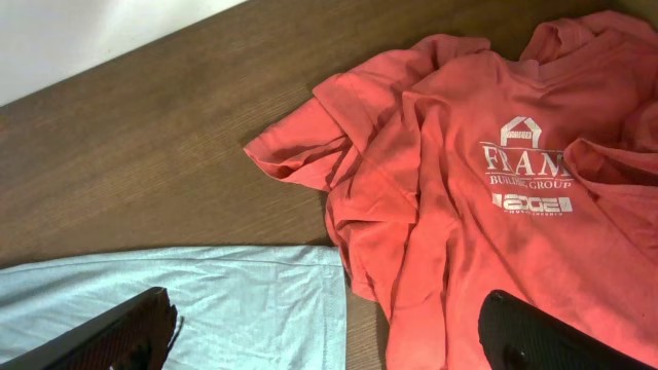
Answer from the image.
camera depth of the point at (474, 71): 305mm
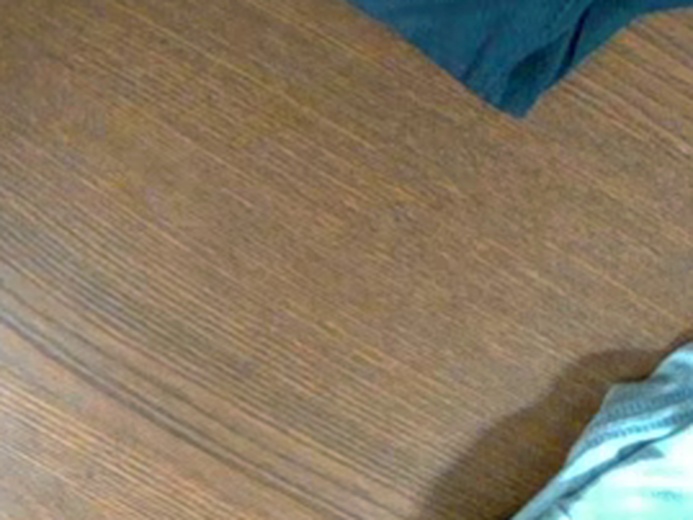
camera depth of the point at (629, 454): 269mm
